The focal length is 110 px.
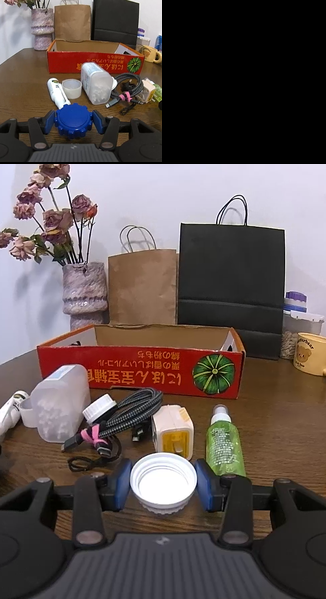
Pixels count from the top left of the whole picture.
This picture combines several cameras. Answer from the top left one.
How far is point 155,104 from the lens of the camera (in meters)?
0.241

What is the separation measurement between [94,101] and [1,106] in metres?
0.204

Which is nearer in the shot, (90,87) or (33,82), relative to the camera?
(90,87)

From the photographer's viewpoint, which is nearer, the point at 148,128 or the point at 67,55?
the point at 148,128

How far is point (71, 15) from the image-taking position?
0.560 meters

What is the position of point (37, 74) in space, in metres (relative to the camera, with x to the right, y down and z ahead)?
(-0.138, -0.022, 0.344)

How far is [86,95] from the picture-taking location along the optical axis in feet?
0.850

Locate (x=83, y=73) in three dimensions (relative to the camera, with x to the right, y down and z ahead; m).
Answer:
(0.006, -0.016, 0.253)

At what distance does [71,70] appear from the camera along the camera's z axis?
351mm

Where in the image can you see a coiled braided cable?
(127, 87)

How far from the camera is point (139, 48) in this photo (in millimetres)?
612

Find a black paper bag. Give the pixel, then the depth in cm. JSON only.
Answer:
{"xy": [115, 21], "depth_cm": 53.5}

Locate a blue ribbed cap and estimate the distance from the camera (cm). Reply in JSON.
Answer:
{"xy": [73, 119], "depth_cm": 13.2}

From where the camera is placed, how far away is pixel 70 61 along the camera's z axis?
1.097ft

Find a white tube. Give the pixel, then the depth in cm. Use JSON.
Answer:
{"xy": [56, 91], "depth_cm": 22.3}

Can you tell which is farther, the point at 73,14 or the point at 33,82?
the point at 73,14

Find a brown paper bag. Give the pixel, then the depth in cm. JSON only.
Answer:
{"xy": [72, 22], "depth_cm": 57.4}

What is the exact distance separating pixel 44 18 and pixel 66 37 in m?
0.166

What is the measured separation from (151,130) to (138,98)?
207 mm

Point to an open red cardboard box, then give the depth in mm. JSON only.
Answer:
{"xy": [103, 57], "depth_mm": 338}

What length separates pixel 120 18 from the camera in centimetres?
52.5

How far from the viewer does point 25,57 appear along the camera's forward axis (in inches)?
19.12

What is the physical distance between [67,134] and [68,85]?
152 millimetres
